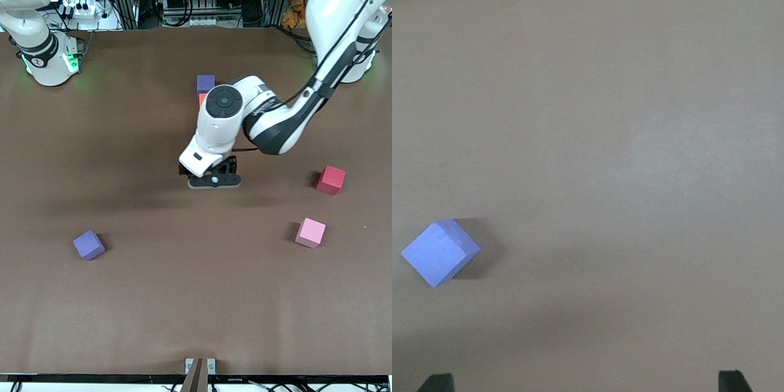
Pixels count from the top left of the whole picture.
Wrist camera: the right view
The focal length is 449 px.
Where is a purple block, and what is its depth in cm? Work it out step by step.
Position in the image: (441, 251)
Edge pixels: (419, 272), (464, 229)
Span in the image = √((464 - 419)² + (272 - 229)²) = 62 px
Physical span ≈ 7.7 cm
Distance = focal length · physical span / span in the image = 449 · 7.7 / 62 = 55.8 cm
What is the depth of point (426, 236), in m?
0.55
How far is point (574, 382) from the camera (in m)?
0.61
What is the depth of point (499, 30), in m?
0.60
